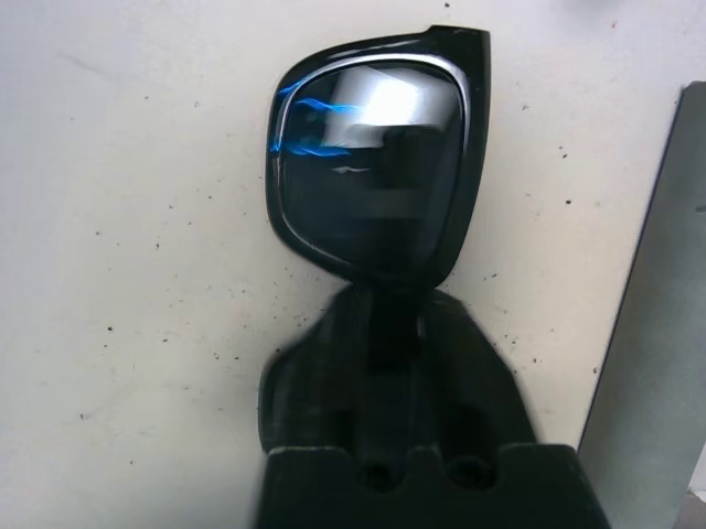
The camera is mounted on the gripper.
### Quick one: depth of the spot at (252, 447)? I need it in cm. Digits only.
14.8

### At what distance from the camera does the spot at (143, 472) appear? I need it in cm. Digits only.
14.6

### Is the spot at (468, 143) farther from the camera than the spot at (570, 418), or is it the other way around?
spot at (570, 418)

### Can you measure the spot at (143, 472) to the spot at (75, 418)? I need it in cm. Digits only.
2.9

